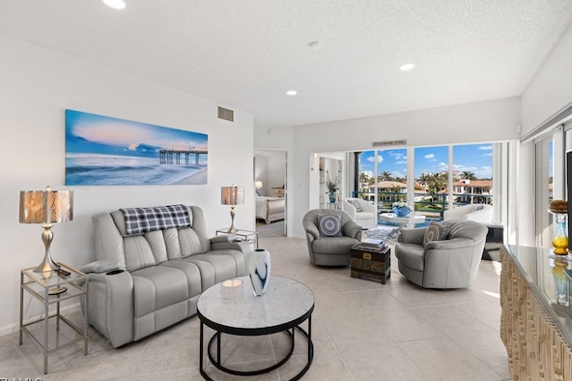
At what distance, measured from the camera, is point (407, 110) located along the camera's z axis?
5115 mm

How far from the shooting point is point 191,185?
4162 millimetres

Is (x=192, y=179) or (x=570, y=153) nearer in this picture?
(x=570, y=153)

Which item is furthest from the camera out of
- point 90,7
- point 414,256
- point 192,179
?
point 192,179

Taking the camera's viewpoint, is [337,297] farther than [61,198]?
Yes

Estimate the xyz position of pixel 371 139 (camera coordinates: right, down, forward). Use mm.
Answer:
(1714, -1019, 5593)

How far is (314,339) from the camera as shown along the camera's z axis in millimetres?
2385

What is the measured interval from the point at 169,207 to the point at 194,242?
54 cm

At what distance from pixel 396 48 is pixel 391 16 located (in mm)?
575

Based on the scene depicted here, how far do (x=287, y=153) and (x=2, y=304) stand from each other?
5226mm

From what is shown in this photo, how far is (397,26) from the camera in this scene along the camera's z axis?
2314 millimetres

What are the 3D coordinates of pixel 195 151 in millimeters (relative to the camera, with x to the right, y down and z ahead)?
(-1364, -591, 4194)

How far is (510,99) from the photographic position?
4285mm

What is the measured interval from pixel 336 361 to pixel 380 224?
705 cm

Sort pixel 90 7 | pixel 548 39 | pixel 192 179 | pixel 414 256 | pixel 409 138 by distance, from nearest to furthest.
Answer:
pixel 90 7
pixel 548 39
pixel 414 256
pixel 192 179
pixel 409 138

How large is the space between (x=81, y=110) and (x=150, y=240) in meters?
1.57

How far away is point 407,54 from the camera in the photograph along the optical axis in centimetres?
283

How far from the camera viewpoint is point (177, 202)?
3984 millimetres

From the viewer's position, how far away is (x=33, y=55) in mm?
2638

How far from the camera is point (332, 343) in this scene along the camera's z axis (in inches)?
91.5

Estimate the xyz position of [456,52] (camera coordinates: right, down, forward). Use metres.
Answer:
(1.70, -1.37, 2.78)

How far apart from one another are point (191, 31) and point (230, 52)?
1.55ft

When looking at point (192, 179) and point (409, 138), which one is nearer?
point (192, 179)
